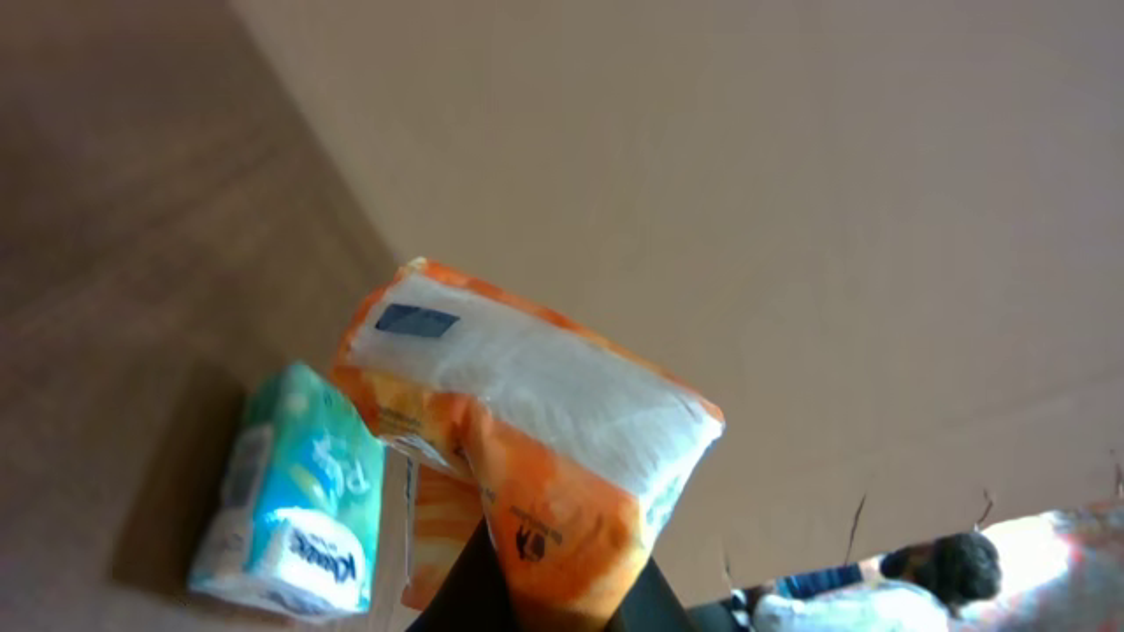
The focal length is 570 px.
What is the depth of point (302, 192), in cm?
29.9
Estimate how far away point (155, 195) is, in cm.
20.6
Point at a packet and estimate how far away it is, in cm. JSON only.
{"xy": [290, 541], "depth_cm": 16.6}
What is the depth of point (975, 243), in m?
0.363
